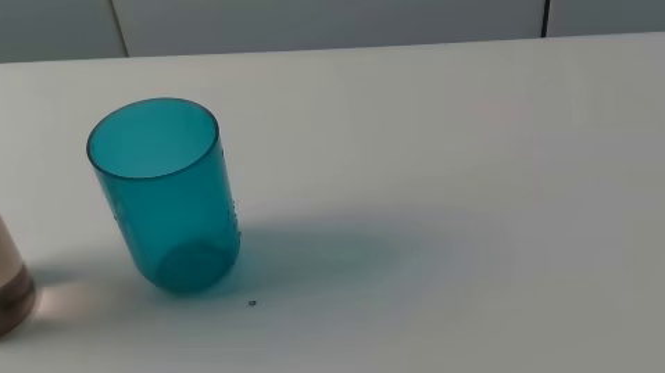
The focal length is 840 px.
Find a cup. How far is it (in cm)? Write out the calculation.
Pixel: (156, 149)
Endpoints: (136, 102), (214, 282)
Size in the image = sqrt((214 - 136)^2 + (282 - 102)^2) = 196 px
Physical size: about 10.9 cm
Depth = focal length * physical size / size in the image = 840 * 10.9 / 196 = 46.7 cm
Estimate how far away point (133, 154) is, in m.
0.484
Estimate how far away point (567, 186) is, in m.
0.541
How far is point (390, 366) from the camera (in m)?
0.452
